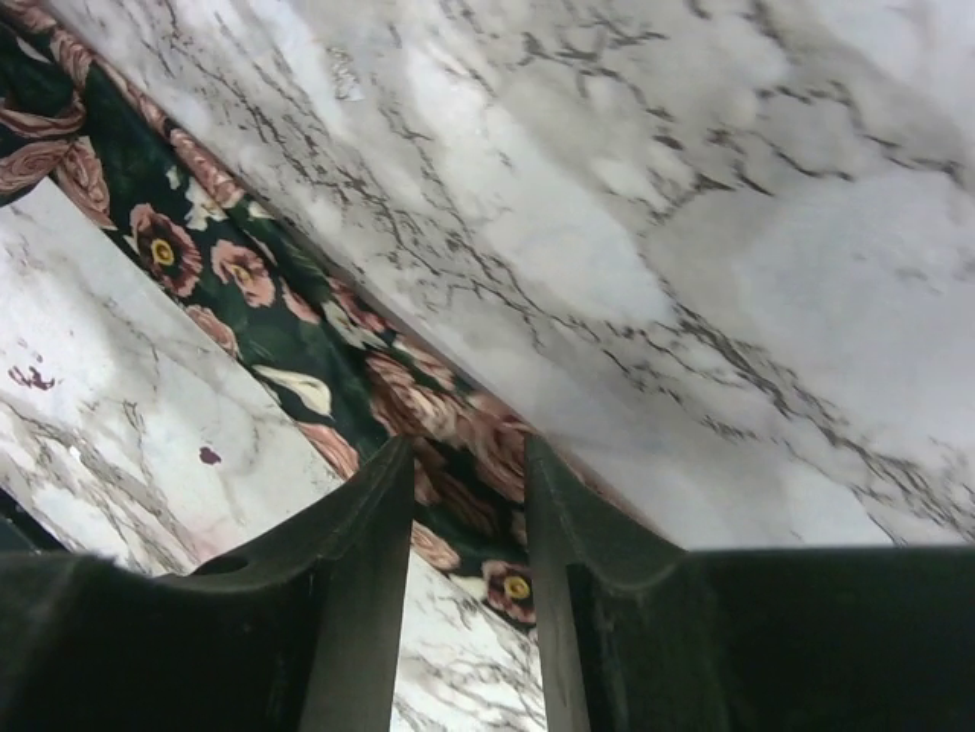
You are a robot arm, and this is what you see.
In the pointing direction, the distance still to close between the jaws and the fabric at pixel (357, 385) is 0.021 m.
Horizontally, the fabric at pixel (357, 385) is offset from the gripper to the left.
